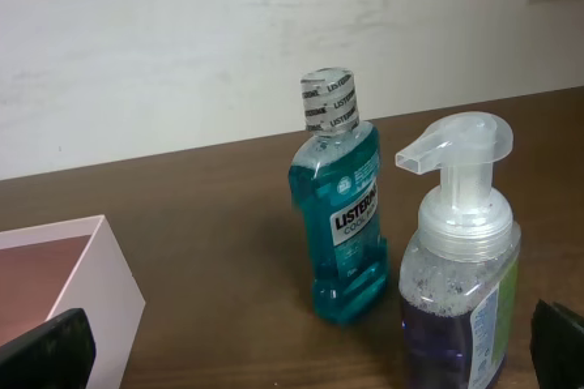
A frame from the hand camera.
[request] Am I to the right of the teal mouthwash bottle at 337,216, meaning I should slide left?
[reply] nope
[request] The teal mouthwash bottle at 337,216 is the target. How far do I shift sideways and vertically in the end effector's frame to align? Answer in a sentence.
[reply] You'd move 2.5 cm to the right and 6.1 cm down.
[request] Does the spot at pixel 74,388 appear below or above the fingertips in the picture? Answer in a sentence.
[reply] The spot at pixel 74,388 appears below the fingertips in the picture.
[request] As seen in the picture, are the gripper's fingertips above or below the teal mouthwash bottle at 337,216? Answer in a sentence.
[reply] In the picture, the gripper's fingertips are below the teal mouthwash bottle at 337,216.
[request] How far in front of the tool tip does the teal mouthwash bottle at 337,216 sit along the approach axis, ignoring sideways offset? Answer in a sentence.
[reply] I'd say 15.9 cm.
